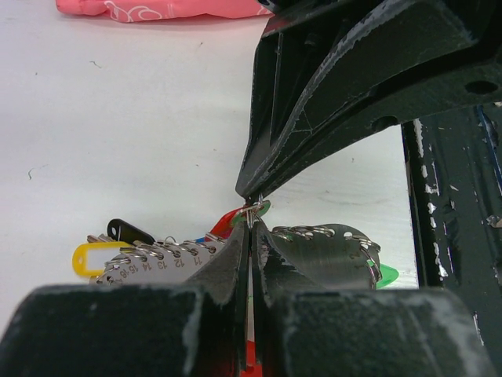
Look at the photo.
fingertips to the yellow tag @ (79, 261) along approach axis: 1.3 centimeters
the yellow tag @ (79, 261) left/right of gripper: left
